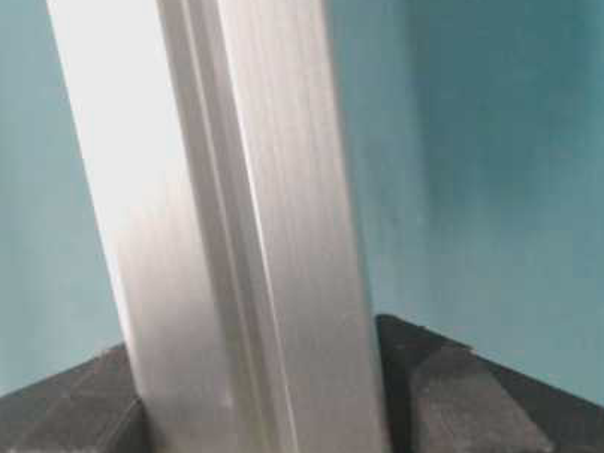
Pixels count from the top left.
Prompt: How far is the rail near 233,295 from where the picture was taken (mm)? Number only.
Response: 112

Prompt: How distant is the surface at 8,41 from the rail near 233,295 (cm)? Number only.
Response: 20.9

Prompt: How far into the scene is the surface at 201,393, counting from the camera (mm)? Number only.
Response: 112

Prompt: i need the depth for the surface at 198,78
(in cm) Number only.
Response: 10.6

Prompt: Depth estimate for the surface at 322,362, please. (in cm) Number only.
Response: 11.3

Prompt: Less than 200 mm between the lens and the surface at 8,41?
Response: No.

